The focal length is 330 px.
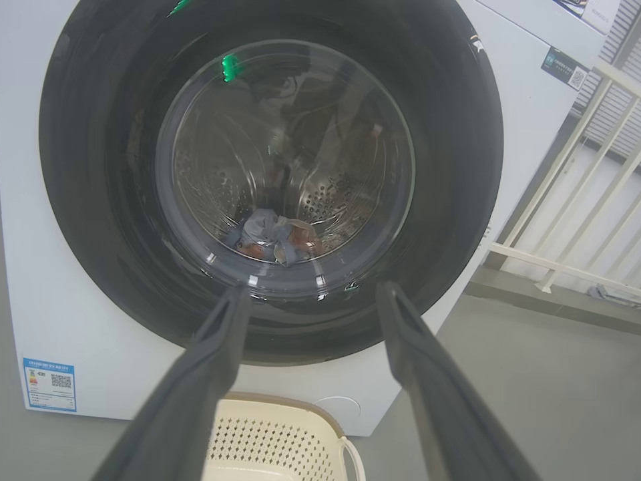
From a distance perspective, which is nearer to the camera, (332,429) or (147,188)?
(147,188)

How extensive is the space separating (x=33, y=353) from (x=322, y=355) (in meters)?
0.383

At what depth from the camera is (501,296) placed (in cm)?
138.8

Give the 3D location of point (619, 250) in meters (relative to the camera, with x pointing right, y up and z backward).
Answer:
(1.243, -0.044, -1.305)

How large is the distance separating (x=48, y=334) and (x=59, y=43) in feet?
1.144

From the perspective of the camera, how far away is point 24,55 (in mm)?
268

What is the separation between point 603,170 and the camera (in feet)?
3.811

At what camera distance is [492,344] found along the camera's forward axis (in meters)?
1.065

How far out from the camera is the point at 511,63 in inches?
12.99

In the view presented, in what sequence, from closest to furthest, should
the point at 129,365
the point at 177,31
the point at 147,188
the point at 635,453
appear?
the point at 177,31 → the point at 147,188 → the point at 129,365 → the point at 635,453

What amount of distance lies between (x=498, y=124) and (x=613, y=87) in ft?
3.718

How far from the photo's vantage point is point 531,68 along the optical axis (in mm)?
337

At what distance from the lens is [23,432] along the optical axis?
0.452 meters

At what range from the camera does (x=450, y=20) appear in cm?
28.4

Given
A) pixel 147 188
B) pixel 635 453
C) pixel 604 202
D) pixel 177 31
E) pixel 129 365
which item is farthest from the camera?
pixel 604 202

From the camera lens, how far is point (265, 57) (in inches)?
12.22

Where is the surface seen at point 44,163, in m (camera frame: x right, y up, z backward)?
(-0.253, 0.071, -0.289)

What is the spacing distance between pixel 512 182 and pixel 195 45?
15.02 inches

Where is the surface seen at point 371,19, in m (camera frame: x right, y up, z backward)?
(0.046, 0.198, -0.282)

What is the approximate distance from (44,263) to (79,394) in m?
0.226

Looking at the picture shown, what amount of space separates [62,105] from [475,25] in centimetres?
38.7

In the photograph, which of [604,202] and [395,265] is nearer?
[395,265]

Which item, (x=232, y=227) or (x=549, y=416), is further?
(x=549, y=416)
